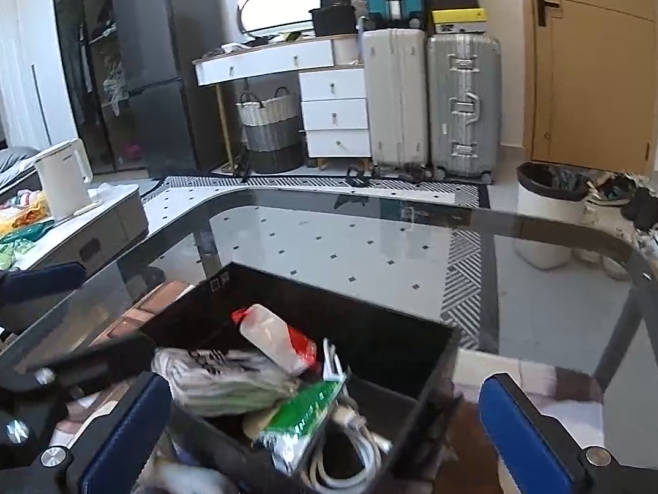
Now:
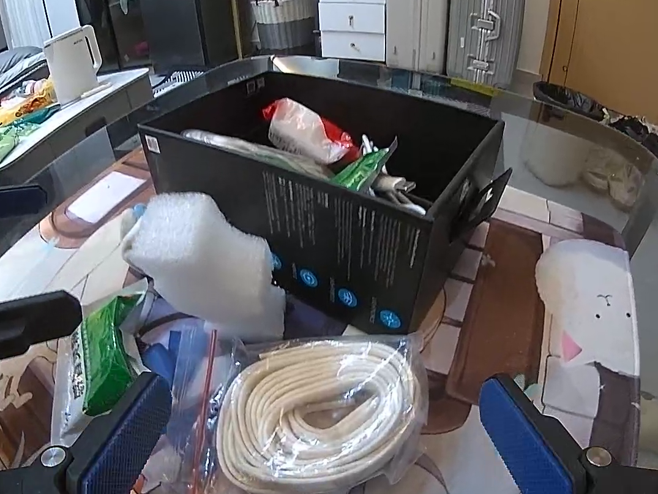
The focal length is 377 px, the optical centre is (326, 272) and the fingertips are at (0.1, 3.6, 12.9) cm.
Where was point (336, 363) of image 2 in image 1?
out of view
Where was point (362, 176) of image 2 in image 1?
[317, 417]
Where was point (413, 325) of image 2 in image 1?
out of view
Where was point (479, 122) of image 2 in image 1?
[437, 329]
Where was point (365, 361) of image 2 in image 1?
out of view
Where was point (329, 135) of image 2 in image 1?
[294, 345]
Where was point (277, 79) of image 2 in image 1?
[242, 274]
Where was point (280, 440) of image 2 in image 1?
out of view
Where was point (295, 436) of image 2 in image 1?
out of view
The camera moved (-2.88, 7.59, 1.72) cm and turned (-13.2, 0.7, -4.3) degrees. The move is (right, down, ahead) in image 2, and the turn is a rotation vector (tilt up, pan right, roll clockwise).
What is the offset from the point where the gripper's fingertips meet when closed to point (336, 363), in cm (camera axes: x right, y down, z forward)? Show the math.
Match in image 1: out of view, so can't triangulate
Depth by eye ≈ 14.2 cm
Right of the camera = (x − centre x) × depth / focal length = (336 − 326) × 14.2 / 377 = 0.4 cm
Down from the camera = (y − centre y) × depth / focal length = (363 − 272) × 14.2 / 377 = 3.4 cm
From the fingertips = (right, down, depth) − fingertips = (0.4, 3.4, 14.2) − (0.1, 3.6, 12.9) = (0.3, -0.2, 1.3) cm
Between the fingers? maybe
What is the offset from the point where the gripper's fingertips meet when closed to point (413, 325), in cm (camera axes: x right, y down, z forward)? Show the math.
Match in image 1: out of view, so can't triangulate
Depth by eye ≈ 16.2 cm
Right of the camera = (x − centre x) × depth / focal length = (413 − 326) × 16.2 / 377 = 3.7 cm
Down from the camera = (y − centre y) × depth / focal length = (325 − 272) × 16.2 / 377 = 2.3 cm
From the fingertips = (right, down, depth) − fingertips = (3.7, 2.3, 16.2) − (0.1, 3.6, 12.9) = (3.6, -1.3, 3.3) cm
Between the fingers? no
